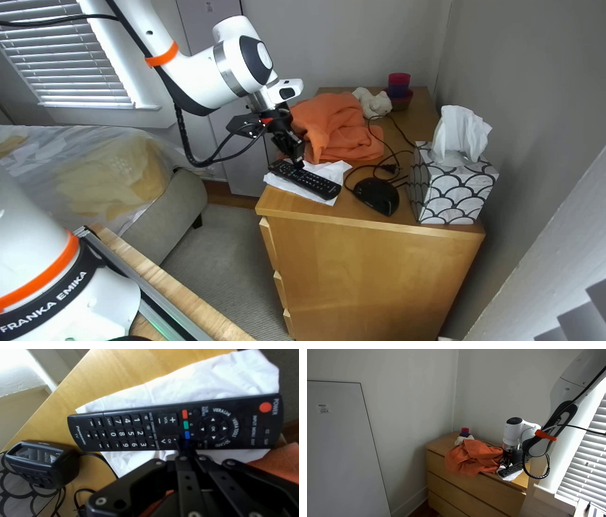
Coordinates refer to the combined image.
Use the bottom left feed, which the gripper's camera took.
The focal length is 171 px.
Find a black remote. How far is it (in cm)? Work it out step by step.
Pixel: (173, 428)
Opposite edges: (74, 439), (282, 420)
Span in pixels = √((282 - 74)² + (439 - 420)²) = 209 px
Actual span ≈ 21.6 cm
Distance = focal length · actual span / span in pixels = 171 · 21.6 / 209 = 17.7 cm
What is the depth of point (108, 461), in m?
0.238
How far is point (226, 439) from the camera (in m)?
0.157
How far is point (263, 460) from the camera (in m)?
0.166
